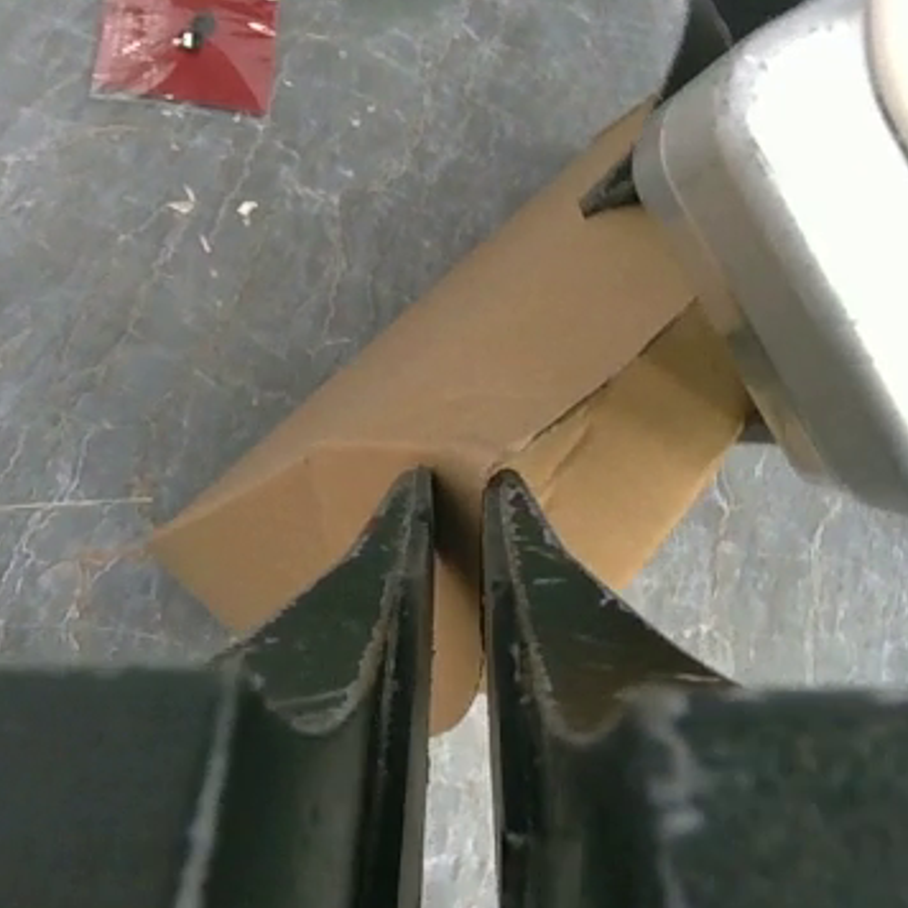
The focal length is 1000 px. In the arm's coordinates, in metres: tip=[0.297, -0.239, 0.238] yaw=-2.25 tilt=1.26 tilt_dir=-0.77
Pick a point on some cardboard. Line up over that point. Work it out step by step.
Cardboard: at (564, 363)
Where the gripper would land: (459, 497)
Gap right in the picture ≈ 0.020 m
Gap up in the picture ≈ 0.026 m
Picture right, in the arm's axes = (cos(yaw), sin(yaw)) = (cos(-2.25), sin(-2.25)) = (-0.628, -0.778)
Picture up, in the arm's axes = (-sin(yaw), cos(yaw)) = (0.778, -0.628)
Move = gap right × picture right + gap up × picture up = 0.020 × (-0.628, -0.778) + 0.026 × (0.778, -0.628) = (0.008, -0.032) m
Goal = tip + move = (0.297, -0.239) + (0.008, -0.032) = (0.305, -0.271) m
Length of the move = √(0.008² + (-0.032)²) = 0.033 m
Already lined up (within 0.02 m)? 0.033 ≥ 0.02, so no
